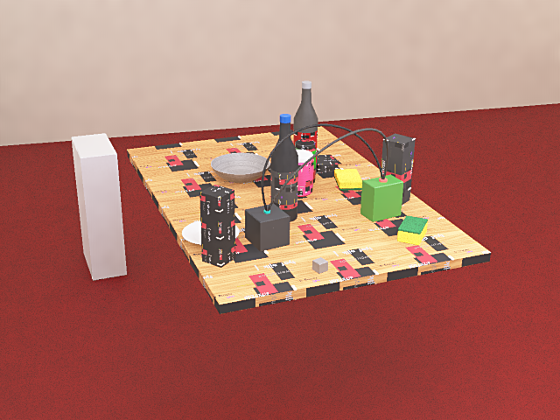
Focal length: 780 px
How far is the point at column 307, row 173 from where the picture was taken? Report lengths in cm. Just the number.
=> 231
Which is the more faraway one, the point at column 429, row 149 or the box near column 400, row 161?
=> point at column 429, row 149
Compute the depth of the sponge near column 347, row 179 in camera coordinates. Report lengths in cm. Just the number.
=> 240
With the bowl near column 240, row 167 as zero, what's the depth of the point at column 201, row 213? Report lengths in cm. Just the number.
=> -61
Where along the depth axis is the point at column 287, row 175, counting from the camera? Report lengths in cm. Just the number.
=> 212
